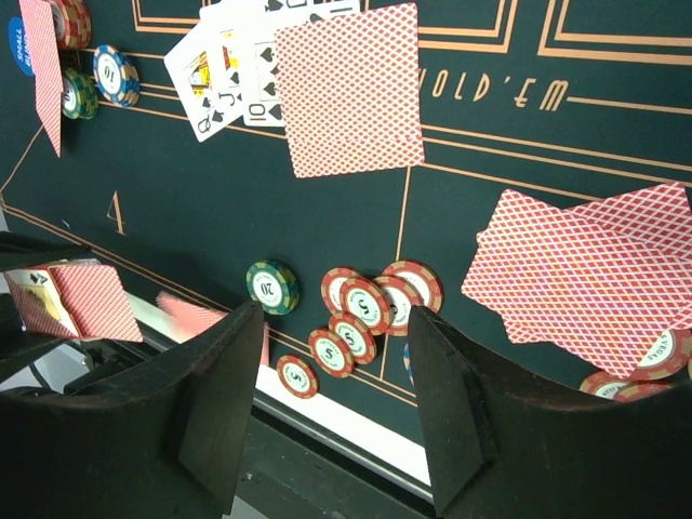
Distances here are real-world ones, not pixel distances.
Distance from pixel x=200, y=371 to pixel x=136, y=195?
approx. 33.8 cm
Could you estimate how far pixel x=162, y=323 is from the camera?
approx. 42.7 cm
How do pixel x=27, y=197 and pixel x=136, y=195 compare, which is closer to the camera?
pixel x=136, y=195
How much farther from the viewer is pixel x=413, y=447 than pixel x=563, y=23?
approx. 12.8 cm
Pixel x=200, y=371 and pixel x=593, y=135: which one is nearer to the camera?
pixel x=200, y=371
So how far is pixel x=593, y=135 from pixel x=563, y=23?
approx. 4.7 cm
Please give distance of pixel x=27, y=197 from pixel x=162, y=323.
approx. 24.8 cm
